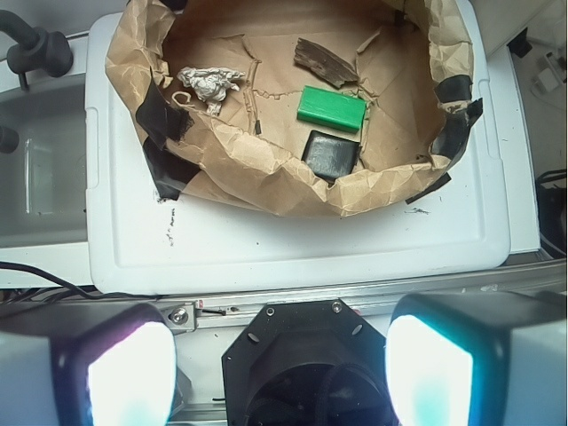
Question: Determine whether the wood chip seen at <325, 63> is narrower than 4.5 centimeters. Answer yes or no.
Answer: Yes

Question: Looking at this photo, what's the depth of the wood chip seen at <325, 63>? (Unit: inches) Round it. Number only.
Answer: 11

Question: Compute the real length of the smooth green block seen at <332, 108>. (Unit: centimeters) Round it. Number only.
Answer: 6

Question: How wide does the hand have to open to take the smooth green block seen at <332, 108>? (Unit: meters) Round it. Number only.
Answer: 0.03

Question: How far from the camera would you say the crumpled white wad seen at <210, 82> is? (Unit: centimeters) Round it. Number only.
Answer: 26

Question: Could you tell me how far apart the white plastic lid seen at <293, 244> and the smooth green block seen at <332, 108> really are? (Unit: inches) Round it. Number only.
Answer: 5

